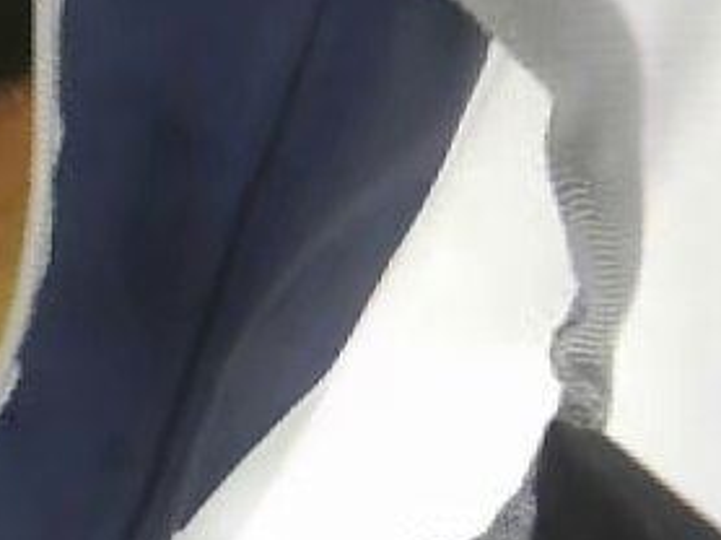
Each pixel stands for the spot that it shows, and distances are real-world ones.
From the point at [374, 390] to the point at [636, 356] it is 7.4cm.
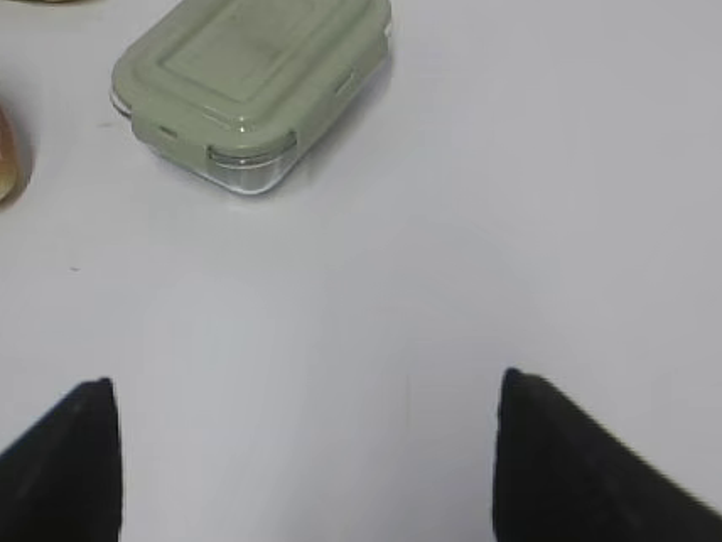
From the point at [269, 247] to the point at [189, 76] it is 9.1cm.
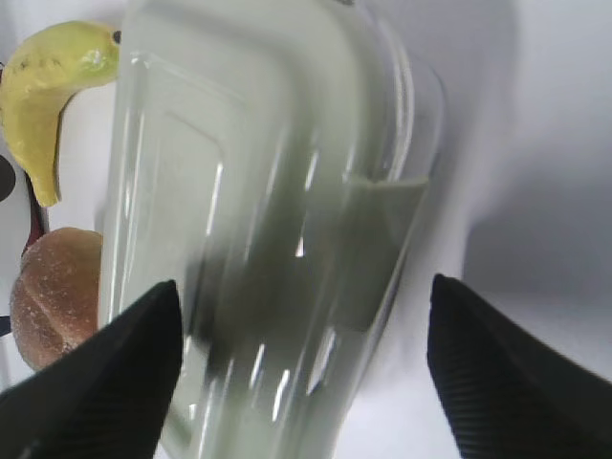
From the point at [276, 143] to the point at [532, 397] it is 6.2cm.
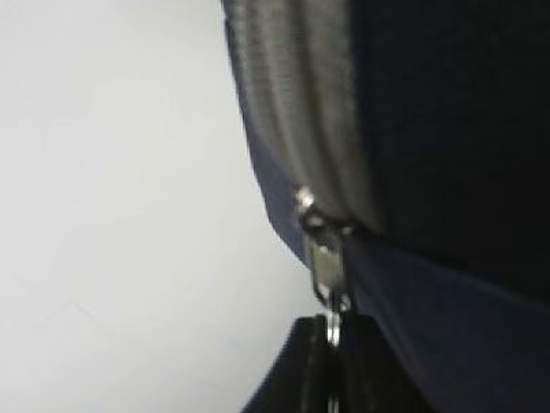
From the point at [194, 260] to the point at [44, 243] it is 5.5cm.
